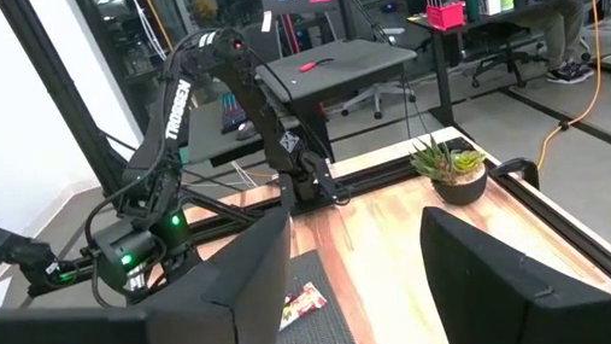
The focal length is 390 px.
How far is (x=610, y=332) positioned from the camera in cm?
4.4

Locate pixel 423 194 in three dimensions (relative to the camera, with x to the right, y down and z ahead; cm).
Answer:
(24.2, 4.6, 78.7)

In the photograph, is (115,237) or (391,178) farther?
(391,178)

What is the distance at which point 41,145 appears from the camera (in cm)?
323.8

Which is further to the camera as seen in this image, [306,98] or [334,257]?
[306,98]

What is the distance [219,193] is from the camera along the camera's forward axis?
1177 millimetres

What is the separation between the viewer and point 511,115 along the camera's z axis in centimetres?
279.4

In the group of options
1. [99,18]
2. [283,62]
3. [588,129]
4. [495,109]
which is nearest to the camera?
[283,62]

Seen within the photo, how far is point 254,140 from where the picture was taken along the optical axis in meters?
1.181

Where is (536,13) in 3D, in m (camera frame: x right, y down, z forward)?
(1.829, -1.246, 2.929)

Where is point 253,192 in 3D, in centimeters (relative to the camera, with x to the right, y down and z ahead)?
(-13.1, 5.1, 100.3)

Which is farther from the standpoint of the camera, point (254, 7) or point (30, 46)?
point (254, 7)

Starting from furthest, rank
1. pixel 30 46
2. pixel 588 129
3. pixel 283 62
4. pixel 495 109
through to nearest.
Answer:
pixel 495 109, pixel 588 129, pixel 283 62, pixel 30 46

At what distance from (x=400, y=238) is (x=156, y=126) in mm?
448

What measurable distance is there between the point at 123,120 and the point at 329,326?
3.817 metres

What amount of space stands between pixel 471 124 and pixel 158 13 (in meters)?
2.963

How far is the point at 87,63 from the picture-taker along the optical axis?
11.512ft

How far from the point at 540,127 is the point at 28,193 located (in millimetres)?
3857

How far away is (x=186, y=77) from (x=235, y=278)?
56.8 cm

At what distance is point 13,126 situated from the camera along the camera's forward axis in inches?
119.31

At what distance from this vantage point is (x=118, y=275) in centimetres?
50.9

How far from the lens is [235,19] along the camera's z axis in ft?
12.209

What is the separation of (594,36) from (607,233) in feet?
8.490
